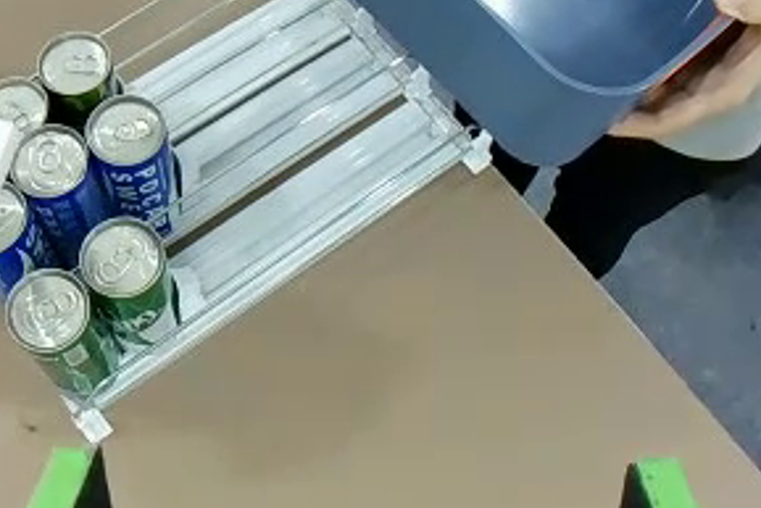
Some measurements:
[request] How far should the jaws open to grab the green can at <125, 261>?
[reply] 1.9 inches
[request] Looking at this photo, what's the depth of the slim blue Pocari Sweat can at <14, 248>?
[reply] 22.3 inches
